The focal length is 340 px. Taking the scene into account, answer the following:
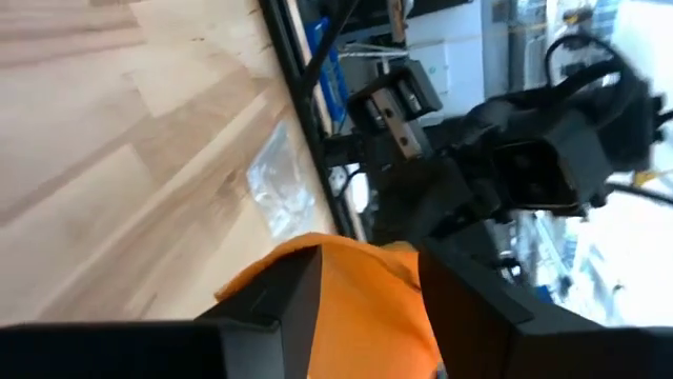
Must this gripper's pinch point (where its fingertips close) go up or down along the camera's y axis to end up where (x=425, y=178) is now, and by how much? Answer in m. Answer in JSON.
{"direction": "up", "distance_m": 0.026}

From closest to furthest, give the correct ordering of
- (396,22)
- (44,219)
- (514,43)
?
(44,219) → (396,22) → (514,43)

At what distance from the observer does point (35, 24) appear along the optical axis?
0.200 meters

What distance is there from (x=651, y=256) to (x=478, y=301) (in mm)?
4354

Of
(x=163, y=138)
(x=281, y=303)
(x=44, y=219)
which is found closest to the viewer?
(x=281, y=303)

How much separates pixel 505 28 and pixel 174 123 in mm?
4566

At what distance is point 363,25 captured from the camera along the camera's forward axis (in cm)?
248.4

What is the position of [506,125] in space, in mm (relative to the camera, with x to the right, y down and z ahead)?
(108, -42, 218)

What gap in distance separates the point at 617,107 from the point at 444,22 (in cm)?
444.8

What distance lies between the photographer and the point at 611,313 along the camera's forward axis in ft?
11.543

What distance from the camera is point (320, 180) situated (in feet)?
2.141

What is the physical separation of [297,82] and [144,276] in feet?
1.297

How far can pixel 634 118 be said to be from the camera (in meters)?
0.200

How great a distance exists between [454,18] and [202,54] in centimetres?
439.5

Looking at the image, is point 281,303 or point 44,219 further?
point 44,219

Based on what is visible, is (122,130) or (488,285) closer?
(488,285)

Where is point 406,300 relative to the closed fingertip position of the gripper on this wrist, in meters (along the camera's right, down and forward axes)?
(0.013, 0.019, 0.008)

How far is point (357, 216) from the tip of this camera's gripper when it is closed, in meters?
0.739

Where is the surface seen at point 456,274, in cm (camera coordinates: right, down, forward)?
(2.7, 1.9, 7.8)

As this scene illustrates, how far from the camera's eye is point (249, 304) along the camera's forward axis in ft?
0.204

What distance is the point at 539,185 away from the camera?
191mm

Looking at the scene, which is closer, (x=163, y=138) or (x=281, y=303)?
(x=281, y=303)

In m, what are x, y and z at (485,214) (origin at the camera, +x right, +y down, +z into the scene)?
(0.086, 0.013, 0.200)

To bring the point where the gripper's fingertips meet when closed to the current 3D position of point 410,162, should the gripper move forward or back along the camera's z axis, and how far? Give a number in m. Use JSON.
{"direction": "forward", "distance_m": 0.099}

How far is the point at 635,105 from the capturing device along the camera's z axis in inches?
7.92

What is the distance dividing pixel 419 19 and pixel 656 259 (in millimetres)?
3505

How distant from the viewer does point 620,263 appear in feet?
11.366
